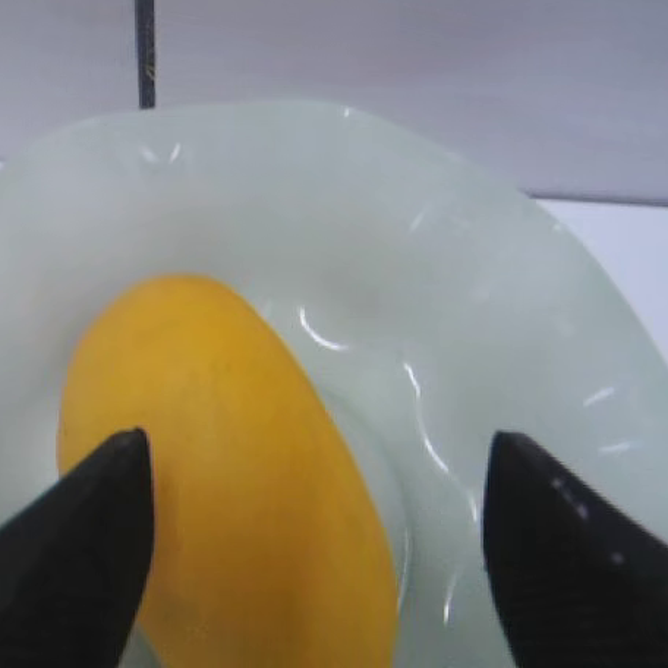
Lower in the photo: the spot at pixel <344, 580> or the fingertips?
the spot at pixel <344, 580>

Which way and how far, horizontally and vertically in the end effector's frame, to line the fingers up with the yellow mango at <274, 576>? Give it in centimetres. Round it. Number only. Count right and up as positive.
(-1, -4)

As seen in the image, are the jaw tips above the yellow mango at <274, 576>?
yes

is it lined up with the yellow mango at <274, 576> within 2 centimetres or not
no

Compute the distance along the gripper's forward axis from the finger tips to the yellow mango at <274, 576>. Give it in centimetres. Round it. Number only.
2

